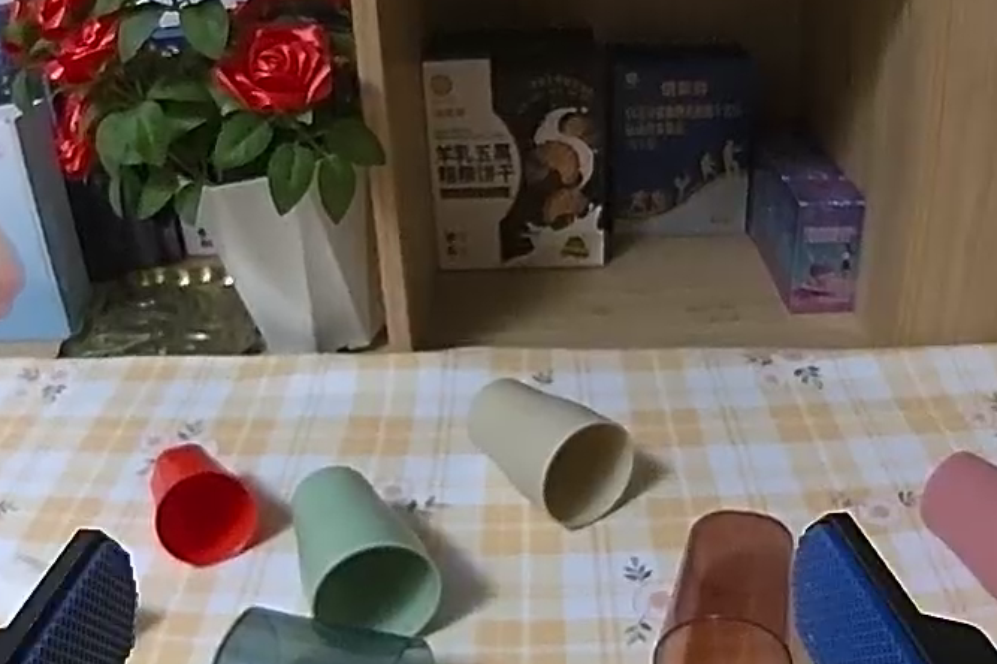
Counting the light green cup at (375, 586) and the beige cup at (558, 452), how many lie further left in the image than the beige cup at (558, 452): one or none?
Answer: one
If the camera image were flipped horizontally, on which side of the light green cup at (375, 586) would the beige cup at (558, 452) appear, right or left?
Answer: left
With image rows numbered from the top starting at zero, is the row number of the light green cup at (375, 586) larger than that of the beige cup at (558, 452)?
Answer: yes
